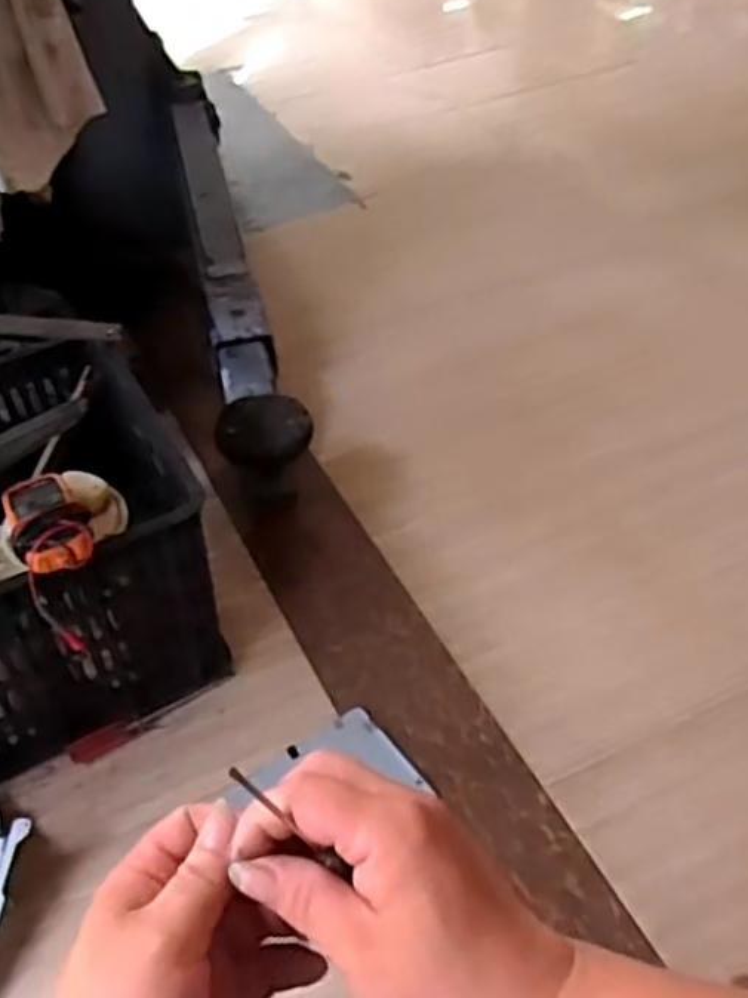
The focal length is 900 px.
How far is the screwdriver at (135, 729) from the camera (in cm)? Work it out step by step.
Opposite edges: (67, 756), (232, 674)
True size parallel to the image plane ≈ 20.6 cm
Apparent size = sqrt((232 - 67)^2 + (756 - 674)^2) = 184 px
Distance from the camera = focal length * true size / apparent size = 900 * 20.6 / 184 = 100.8 cm
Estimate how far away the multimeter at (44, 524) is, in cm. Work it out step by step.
Opposite edges: (52, 473), (52, 574)
True size parallel to the image plane ≈ 9.4 cm
Apparent size = 574 - 473 = 101 px
Distance from the camera = focal length * true size / apparent size = 900 * 9.4 / 101 = 83.8 cm
